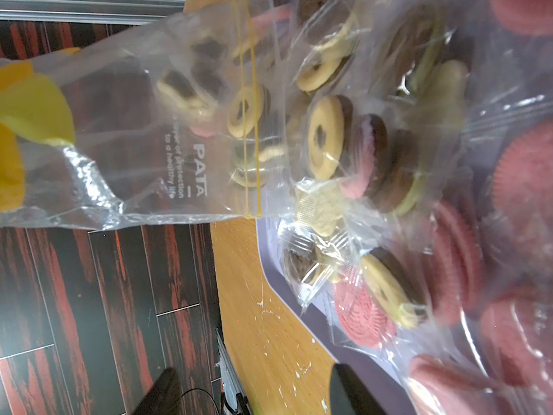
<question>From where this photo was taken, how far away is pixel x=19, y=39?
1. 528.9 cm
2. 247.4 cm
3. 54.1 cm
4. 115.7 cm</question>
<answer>3.</answer>
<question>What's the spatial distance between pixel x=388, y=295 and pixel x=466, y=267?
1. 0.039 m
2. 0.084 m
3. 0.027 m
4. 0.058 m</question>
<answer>3.</answer>
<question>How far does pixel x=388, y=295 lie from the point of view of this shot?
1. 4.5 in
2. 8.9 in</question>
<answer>1.</answer>
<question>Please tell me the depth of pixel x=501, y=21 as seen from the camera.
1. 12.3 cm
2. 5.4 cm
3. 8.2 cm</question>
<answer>3.</answer>
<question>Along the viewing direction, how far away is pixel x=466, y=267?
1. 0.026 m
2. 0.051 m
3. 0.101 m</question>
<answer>3.</answer>
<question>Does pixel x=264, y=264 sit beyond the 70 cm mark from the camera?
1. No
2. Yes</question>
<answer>1.</answer>
